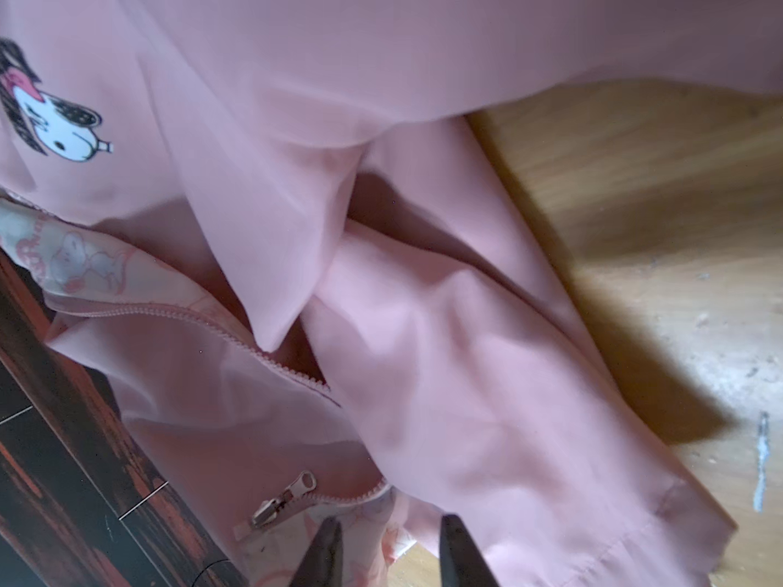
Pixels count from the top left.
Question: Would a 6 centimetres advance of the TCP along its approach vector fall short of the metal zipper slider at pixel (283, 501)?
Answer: yes

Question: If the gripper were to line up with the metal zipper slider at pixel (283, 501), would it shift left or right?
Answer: Left, I think.

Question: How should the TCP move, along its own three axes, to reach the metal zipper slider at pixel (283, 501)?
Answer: Go 5.6 centimetres left, 8.9 centimetres down and 8.3 centimetres forward.

